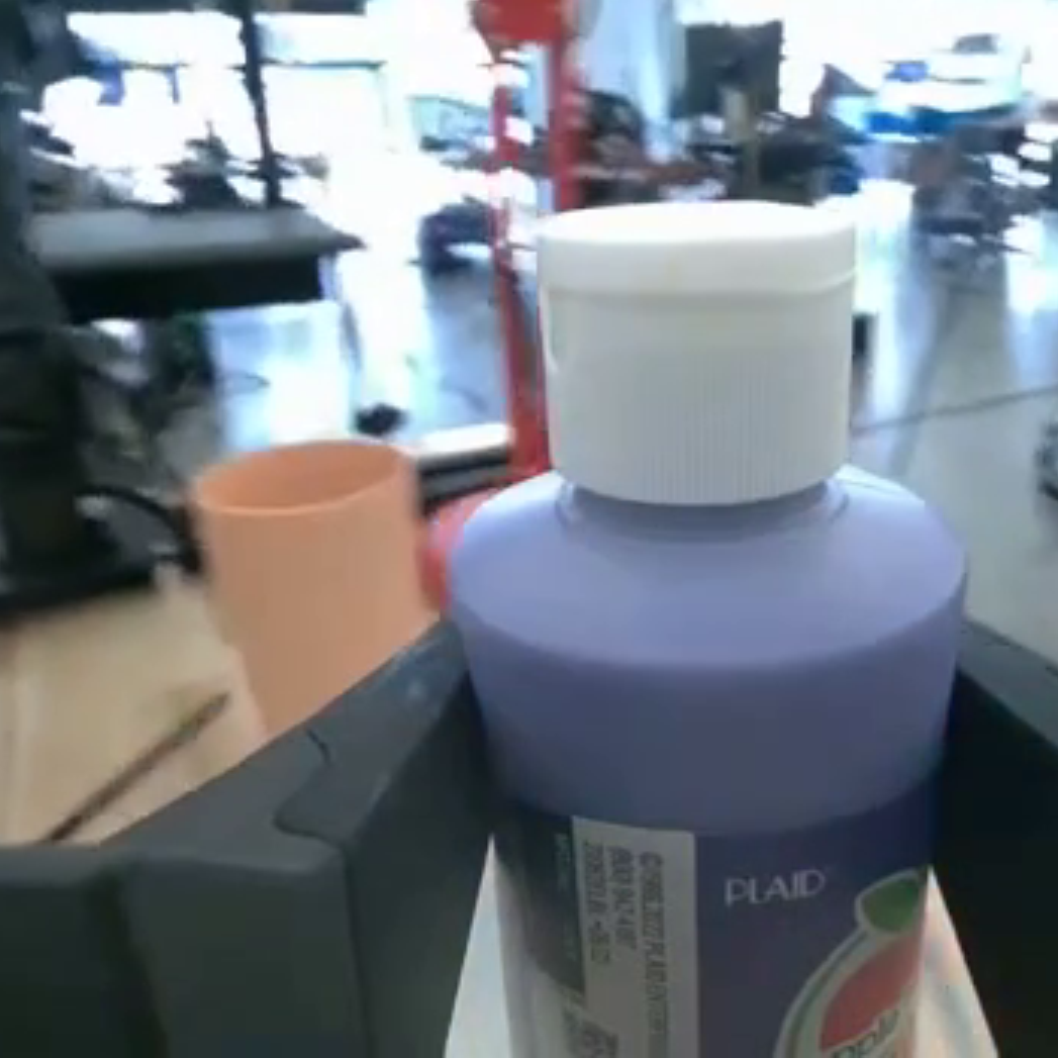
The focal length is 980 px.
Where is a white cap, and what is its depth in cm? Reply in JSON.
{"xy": [698, 289], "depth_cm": 7.2}
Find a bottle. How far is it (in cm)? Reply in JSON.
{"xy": [710, 583], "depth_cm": 7.8}
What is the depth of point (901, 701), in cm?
7.9
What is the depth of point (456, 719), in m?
0.082
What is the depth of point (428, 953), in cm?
7.8
